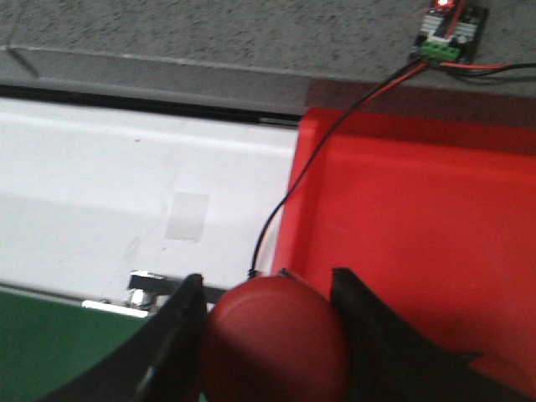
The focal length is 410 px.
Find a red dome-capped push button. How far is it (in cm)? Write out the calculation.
Pixel: (275, 338)
Edges: (203, 338), (345, 338)
Span in pixels = 345 - 203 = 142 px
Actual span ≈ 3.2 cm
Distance = focal length × actual span / span in pixels = 410 × 3.2 / 142 = 9.2 cm
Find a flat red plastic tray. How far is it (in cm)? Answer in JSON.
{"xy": [419, 243], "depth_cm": 30.6}
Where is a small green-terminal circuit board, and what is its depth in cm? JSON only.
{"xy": [448, 30], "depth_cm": 24.0}
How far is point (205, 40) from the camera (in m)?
0.278
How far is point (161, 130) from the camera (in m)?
0.370
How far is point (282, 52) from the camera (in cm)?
26.7
